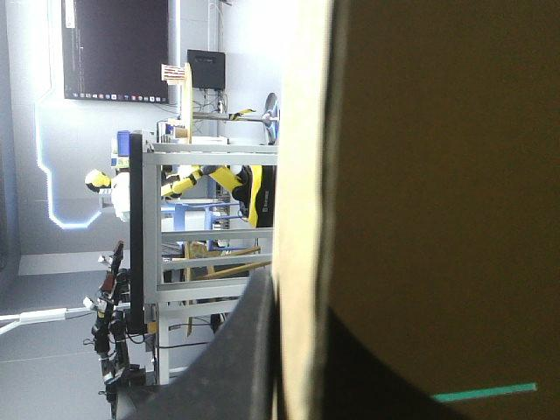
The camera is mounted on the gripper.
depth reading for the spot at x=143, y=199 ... 1.79 meters
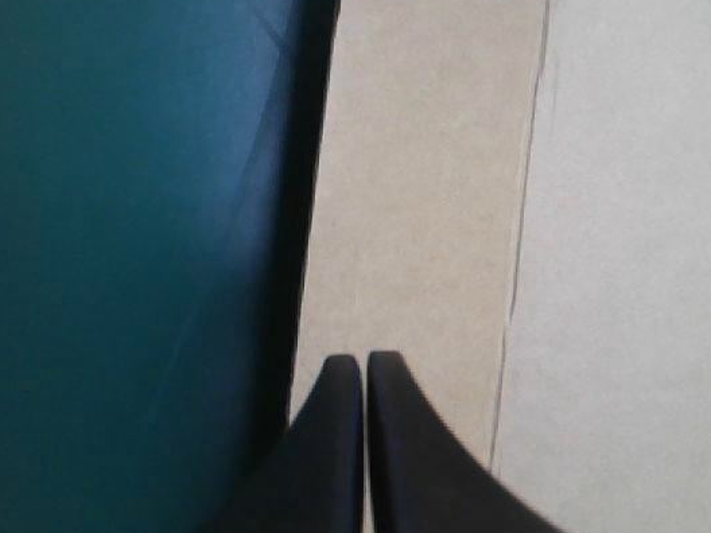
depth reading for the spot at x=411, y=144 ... 0.24 meters
